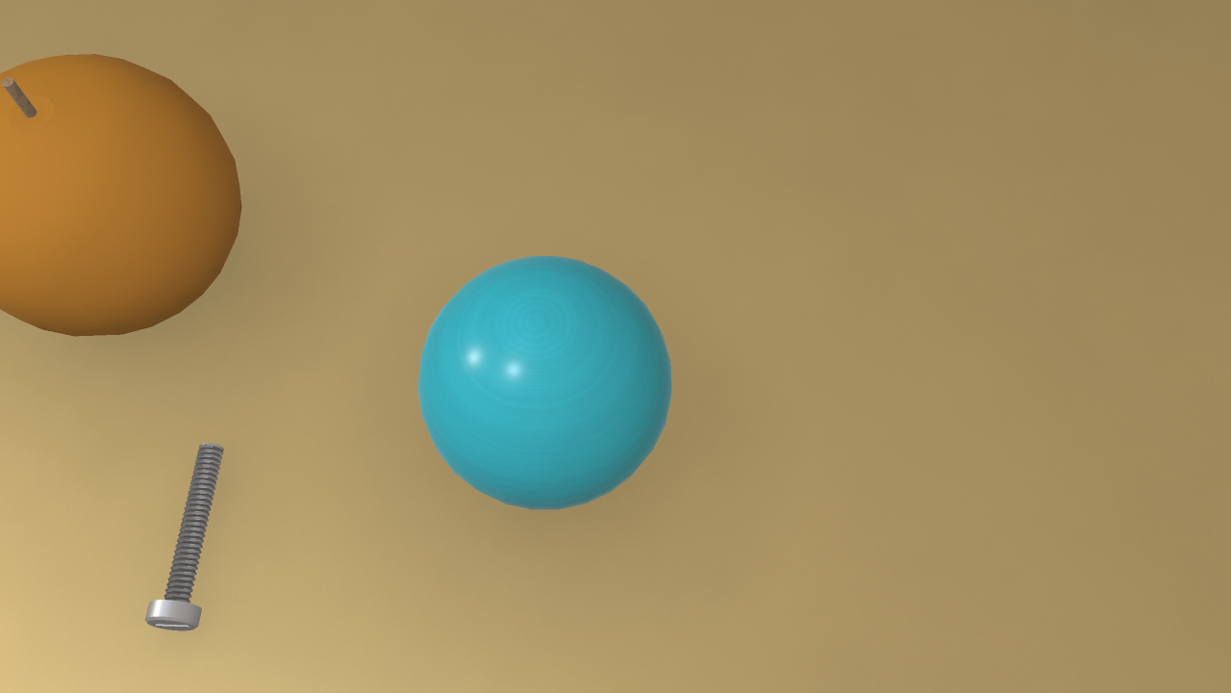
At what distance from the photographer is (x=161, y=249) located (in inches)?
9.84

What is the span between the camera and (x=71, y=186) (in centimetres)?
23.7

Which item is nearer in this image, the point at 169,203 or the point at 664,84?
the point at 169,203

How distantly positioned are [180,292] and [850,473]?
167 mm

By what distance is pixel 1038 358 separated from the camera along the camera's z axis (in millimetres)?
280

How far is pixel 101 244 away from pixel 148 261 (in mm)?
11

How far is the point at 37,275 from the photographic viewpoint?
0.794 feet

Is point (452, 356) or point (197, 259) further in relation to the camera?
point (197, 259)

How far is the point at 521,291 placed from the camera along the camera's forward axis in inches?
8.93

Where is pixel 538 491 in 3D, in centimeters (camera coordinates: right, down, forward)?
(-1.6, 3.0, 23.0)

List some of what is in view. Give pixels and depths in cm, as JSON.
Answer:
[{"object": "bolt", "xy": [188, 547], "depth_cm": 25.2}]

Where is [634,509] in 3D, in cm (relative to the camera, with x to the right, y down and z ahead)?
(0.4, 3.9, 26.3)

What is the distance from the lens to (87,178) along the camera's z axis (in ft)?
0.78

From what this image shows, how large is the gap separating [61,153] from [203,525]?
8.9 cm

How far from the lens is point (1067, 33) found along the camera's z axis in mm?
330

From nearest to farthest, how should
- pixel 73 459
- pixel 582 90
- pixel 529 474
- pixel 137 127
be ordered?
pixel 529 474, pixel 137 127, pixel 73 459, pixel 582 90

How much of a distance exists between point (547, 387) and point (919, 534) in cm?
10.1

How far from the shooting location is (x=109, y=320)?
0.26 m
